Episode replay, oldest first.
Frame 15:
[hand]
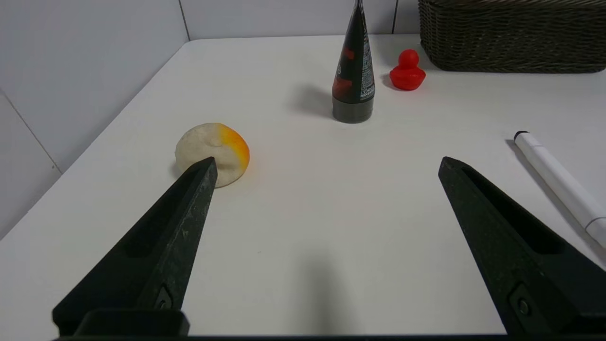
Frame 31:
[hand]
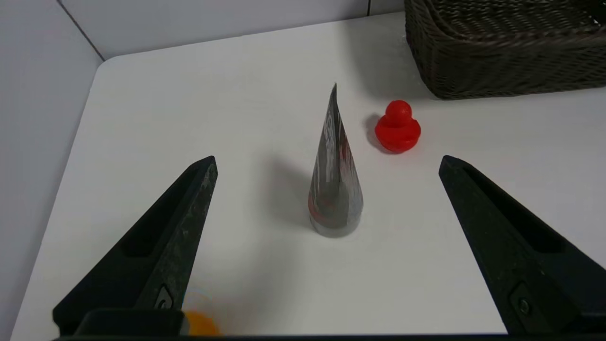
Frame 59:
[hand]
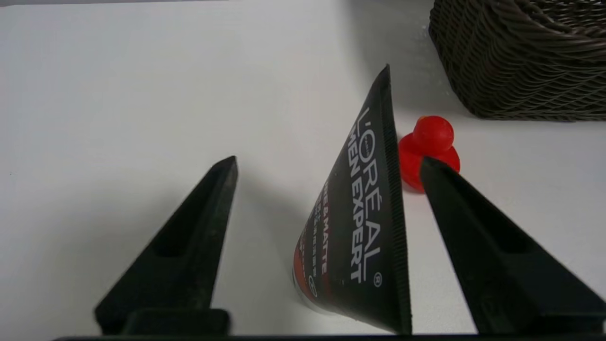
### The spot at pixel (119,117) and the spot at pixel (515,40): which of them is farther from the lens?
Ranking the spot at pixel (119,117) and the spot at pixel (515,40) by depth, the farther comes out as the spot at pixel (119,117).

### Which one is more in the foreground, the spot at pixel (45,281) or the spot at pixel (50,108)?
Depth-wise, of the spot at pixel (45,281) and the spot at pixel (50,108), the nearer is the spot at pixel (45,281).

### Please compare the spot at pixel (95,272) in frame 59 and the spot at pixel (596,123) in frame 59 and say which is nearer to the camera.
Depth-wise, of the spot at pixel (95,272) in frame 59 and the spot at pixel (596,123) in frame 59, the nearer is the spot at pixel (95,272) in frame 59.

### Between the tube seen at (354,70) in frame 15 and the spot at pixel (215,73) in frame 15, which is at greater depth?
Comparing the tube seen at (354,70) in frame 15 with the spot at pixel (215,73) in frame 15, the object at greater depth is the spot at pixel (215,73) in frame 15.

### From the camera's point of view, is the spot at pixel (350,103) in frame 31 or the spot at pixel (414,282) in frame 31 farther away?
When the spot at pixel (414,282) in frame 31 and the spot at pixel (350,103) in frame 31 are compared by camera distance, the farther is the spot at pixel (350,103) in frame 31.

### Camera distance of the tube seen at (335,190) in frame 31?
The tube seen at (335,190) in frame 31 appears at a camera distance of 0.220 metres.

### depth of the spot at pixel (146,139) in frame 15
The spot at pixel (146,139) in frame 15 lies at roughly 0.347 metres from the camera.

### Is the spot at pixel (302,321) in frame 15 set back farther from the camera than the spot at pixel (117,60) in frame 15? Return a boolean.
False

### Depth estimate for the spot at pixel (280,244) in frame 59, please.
The depth at the spot at pixel (280,244) in frame 59 is 0.206 metres.

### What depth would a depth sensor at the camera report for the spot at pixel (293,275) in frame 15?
As far as I can tell, the spot at pixel (293,275) in frame 15 is 0.217 metres from the camera.

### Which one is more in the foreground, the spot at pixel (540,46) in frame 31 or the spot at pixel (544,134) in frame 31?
Between the spot at pixel (540,46) in frame 31 and the spot at pixel (544,134) in frame 31, the one more in the foreground is the spot at pixel (540,46) in frame 31.

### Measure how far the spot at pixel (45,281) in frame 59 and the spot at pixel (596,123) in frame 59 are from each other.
Going straight from the spot at pixel (45,281) in frame 59 to the spot at pixel (596,123) in frame 59 covers 0.444 metres.

